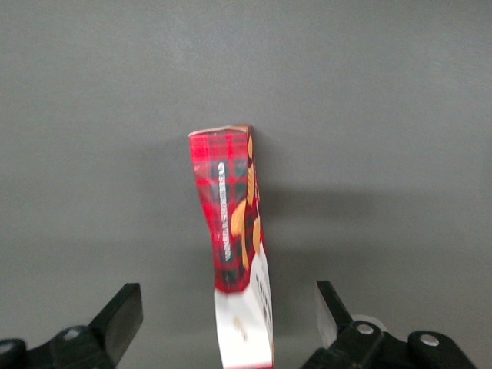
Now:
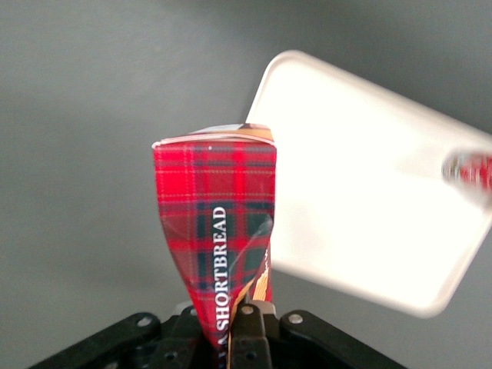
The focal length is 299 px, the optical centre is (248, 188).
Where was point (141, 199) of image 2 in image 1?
[424, 179]
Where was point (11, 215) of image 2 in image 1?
[284, 245]
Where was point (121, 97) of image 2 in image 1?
[378, 64]
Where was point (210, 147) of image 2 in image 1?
moved
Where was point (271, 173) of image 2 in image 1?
moved
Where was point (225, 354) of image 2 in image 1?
on the gripper
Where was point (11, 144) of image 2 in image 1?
[268, 164]
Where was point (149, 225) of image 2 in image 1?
[439, 207]
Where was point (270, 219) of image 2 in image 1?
moved
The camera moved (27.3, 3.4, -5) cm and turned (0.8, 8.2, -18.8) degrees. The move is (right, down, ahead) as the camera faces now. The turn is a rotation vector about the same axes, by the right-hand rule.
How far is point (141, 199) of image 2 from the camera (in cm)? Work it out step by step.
Match in image 1: (424, 179)
Lens distortion: small
With the camera's turn undone = (424, 179) rotated by (-0.8, -8.2, 18.8) degrees = (365, 230)
Disparity in x = 365 - 141 = 224 px
Pixels from centre = 365 - 248 = 117 px
Depth = (focal length · move right - pixels from centre · move ahead) / disparity = (299 · 27.3 - 117 · (-5)) / 224 = (8162.7 - (-585)) / 224 = 8747.7 / 224 = 39.1 cm
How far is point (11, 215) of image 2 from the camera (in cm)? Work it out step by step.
Match in image 1: (284, 245)
Lens distortion: small
With the camera's turn undone = (284, 245) rotated by (-0.8, -8.2, 18.8) degrees = (221, 251)
Disparity in x = 221 - 11 = 210 px
Pixels from centre = 221 - 248 = -27 px
Depth = (focal length · move right - pixels from centre · move ahead) / disparity = (299 · 27.3 - (-27) · (-5)) / 210 = (8162.7 - 135) / 210 = 8027.7 / 210 = 38.2 cm
